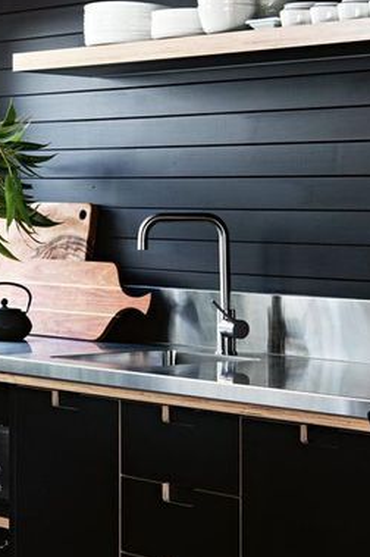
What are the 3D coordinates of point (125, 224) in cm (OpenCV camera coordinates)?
(-18, -17, 489)

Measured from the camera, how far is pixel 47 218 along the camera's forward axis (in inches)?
195

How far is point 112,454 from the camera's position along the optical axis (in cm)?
389

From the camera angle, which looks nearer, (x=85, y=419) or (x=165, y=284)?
(x=85, y=419)

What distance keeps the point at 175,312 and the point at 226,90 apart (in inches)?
26.3

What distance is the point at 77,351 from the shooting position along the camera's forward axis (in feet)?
14.3

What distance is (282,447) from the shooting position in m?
3.42

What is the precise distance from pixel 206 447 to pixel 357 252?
0.82 m

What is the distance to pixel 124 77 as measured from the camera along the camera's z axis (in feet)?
15.9

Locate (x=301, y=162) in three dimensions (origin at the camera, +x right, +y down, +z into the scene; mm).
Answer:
(318, -316, 4311)

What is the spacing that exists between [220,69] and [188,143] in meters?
0.26

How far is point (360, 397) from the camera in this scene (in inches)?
128

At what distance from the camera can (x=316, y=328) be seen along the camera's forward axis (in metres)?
4.22

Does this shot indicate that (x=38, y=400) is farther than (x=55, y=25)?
No

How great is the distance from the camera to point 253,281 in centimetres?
446

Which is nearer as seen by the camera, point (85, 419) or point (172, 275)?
point (85, 419)

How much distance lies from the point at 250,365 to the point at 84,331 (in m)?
0.79

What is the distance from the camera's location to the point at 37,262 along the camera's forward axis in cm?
499

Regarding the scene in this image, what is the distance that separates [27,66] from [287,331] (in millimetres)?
1169

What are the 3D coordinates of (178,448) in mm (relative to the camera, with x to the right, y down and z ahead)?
(-16, 392, 3693)

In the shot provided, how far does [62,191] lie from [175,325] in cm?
74
